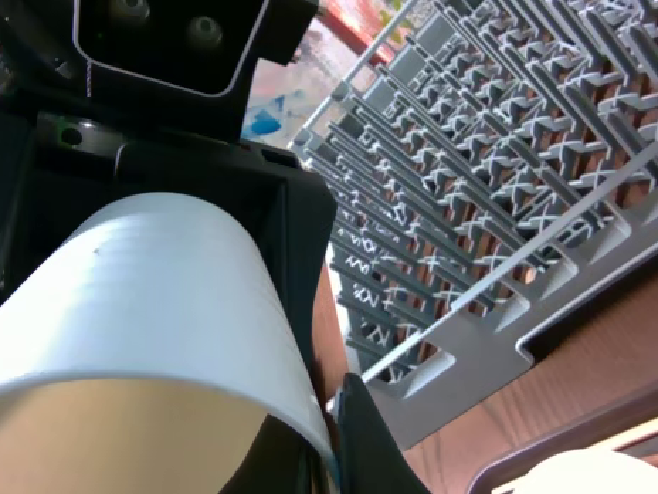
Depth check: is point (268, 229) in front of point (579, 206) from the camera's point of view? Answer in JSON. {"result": true}
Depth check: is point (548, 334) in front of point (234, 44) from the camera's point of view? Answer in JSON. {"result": false}
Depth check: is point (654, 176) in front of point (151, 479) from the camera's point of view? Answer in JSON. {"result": false}
